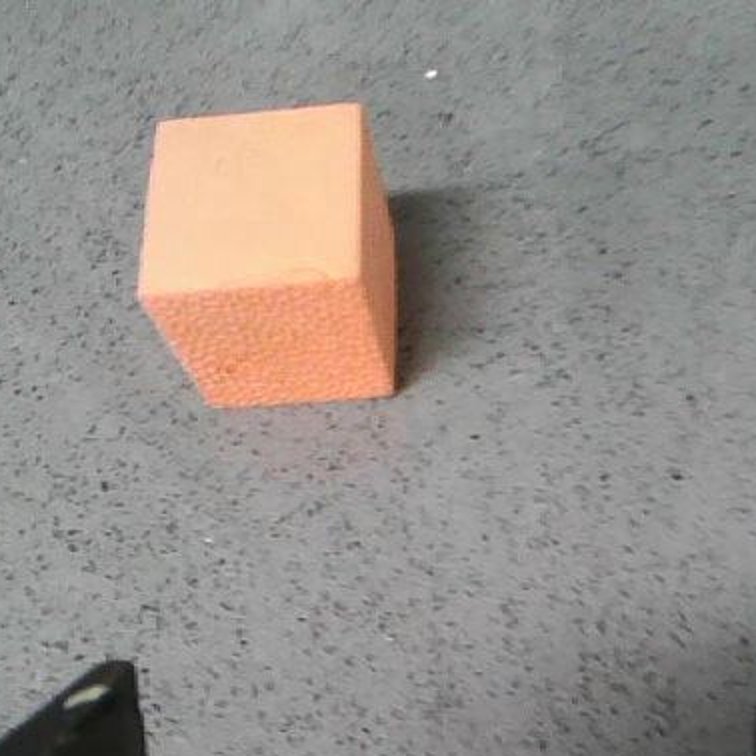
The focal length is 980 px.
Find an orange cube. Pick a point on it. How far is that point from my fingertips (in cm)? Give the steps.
Where the fingertips would meet: pixel (472, 727), depth ~ 11.7 cm
Orange cube: pixel (269, 259), depth ~ 25.9 cm
Ahead = object depth - fingertip depth = 25.9 - 11.7 = 14.2 cm
Right of the fingertips ~ -5.0 cm
Down from the fingertips ~ -8.4 cm
Distance = sqrt(ahead**2 + right**2 + down**2) = sqrt(14.2**2 + (-5.0)**2 + (-8.4)**2) = 17.2 cm
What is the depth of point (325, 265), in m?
0.257
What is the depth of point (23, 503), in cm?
30.4
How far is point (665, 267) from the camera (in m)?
0.320
